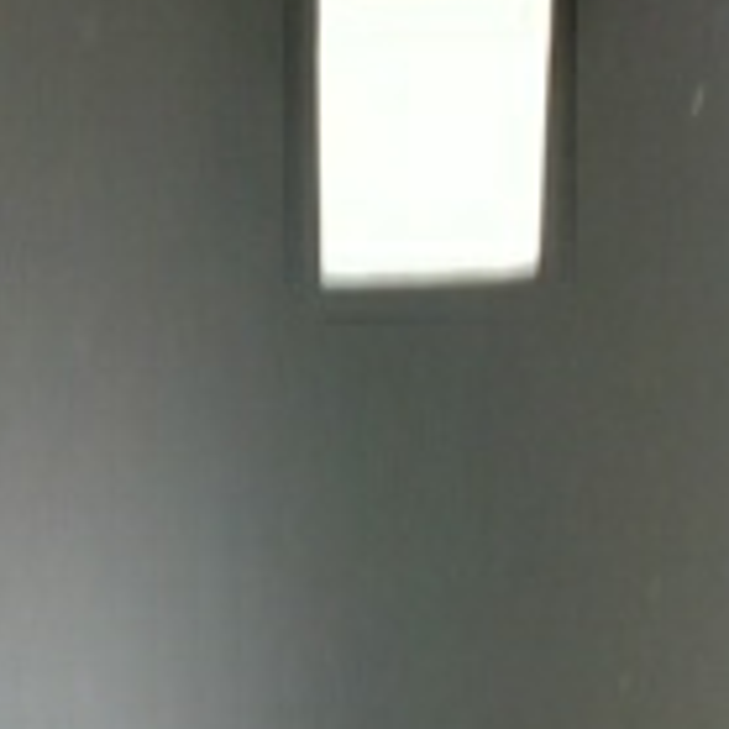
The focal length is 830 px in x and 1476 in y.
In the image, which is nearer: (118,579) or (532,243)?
(532,243)

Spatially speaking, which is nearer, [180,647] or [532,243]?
[532,243]

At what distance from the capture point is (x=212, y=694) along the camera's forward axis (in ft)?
0.542

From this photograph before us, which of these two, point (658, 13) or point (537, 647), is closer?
point (658, 13)

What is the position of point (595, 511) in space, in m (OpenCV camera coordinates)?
(0.043, 0.016, 0.157)

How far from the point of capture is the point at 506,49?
4.43 inches

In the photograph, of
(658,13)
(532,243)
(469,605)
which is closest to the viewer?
(532,243)

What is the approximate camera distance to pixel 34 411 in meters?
0.155

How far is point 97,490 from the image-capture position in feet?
0.517

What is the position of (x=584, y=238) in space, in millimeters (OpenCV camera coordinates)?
(39, -12, 148)

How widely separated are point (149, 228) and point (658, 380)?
3.66 inches

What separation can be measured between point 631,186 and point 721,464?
35mm

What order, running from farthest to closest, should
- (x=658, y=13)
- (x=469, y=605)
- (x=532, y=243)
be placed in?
(x=469, y=605)
(x=658, y=13)
(x=532, y=243)

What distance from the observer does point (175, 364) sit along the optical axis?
15.3cm

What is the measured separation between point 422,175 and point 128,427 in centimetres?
6.9

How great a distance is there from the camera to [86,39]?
0.468 ft

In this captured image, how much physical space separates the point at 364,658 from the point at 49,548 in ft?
0.207

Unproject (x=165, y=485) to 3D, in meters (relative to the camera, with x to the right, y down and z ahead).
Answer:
(-0.038, 0.013, 0.157)

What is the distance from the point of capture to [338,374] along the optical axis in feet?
0.502

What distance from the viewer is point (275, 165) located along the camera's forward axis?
146mm

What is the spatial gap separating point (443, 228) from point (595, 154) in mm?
41

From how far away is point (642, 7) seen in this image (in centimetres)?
14.1

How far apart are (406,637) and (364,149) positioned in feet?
0.220
